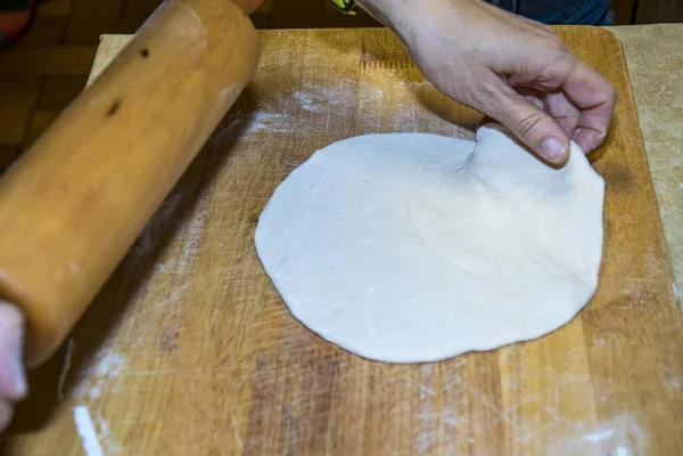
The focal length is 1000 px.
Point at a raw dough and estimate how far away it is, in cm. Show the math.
Pixel: (433, 243)
Edges: (258, 250), (600, 239)
Size in the image = √((600 − 258)² + (250 − 239)²) = 342 px
Real size ≈ 21.5 cm
Depth = focal length × real size / size in the image = 1000 × 21.5 / 342 = 62.9 cm
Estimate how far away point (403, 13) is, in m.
0.639
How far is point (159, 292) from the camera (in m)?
0.629
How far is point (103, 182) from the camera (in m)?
0.548
